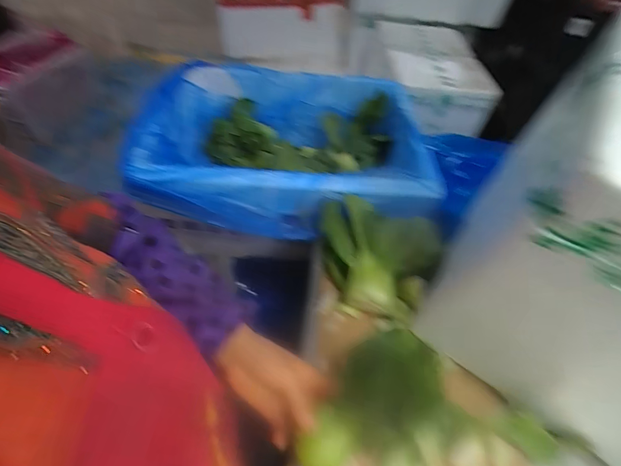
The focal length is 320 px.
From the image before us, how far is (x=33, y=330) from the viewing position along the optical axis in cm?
17.9

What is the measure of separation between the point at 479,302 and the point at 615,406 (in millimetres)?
164

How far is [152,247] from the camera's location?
1.194 ft

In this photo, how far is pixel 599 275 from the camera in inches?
9.66

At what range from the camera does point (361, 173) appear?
2.061ft

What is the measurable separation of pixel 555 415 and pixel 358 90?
2.527 ft

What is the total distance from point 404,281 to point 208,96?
66.9cm

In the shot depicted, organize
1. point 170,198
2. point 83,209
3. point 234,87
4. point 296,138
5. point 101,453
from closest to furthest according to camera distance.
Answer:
point 101,453, point 83,209, point 170,198, point 234,87, point 296,138

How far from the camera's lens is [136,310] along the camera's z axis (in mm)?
228

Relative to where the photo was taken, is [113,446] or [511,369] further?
[511,369]

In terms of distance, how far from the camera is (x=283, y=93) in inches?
34.04

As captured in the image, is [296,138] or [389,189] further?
[296,138]

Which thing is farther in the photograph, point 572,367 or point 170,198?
point 170,198

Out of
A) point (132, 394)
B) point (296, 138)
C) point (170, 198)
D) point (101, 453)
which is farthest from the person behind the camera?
point (296, 138)

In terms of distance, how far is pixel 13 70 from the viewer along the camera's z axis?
1.57m

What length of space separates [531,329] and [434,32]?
1.33 metres

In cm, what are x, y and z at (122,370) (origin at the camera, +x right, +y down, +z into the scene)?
(-11.9, 8.7, 20.5)

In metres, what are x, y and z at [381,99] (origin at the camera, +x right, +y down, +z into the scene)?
(0.181, -0.340, 0.825)

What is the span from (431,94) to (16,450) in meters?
1.12

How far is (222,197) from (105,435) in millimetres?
466

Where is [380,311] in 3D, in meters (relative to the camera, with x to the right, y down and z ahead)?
(0.107, 0.119, 0.494)

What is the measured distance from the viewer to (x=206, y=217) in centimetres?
61.0

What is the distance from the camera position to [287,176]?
1.969 ft
